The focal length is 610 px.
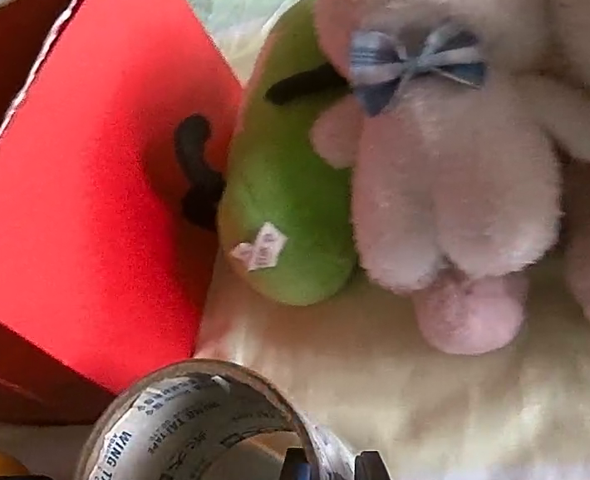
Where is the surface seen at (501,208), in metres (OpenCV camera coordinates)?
(0.054, -0.009, 0.156)

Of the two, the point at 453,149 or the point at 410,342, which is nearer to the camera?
the point at 453,149

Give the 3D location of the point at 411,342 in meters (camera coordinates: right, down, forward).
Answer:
(0.040, 0.035, 0.210)

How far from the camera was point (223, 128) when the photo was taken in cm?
29.8

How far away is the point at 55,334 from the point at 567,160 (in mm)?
168

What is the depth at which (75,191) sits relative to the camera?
20.4cm

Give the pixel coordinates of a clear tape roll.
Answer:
(184, 428)

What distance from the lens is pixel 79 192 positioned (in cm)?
20.6

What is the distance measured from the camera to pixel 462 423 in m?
0.186

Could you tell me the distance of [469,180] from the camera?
6.28 inches

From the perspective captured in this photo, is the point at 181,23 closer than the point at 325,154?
No

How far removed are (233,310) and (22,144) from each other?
0.112 meters

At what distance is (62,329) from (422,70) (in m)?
0.136

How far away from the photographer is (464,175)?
0.527 feet

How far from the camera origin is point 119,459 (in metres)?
0.145

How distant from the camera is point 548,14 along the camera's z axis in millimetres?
155

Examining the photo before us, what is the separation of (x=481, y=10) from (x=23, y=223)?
14.8cm

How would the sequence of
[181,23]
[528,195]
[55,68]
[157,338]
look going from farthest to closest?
[181,23] → [157,338] → [55,68] → [528,195]
